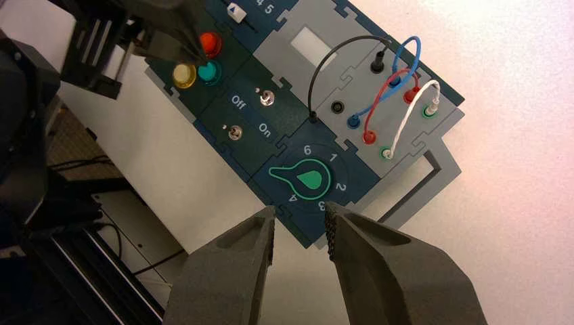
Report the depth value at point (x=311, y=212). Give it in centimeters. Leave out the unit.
31.1

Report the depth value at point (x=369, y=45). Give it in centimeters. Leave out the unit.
29.6

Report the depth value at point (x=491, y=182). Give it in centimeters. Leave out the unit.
34.3

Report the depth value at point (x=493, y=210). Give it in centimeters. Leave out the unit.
34.3

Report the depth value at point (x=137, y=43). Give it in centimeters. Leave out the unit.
23.5

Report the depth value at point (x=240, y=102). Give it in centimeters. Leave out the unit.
33.3

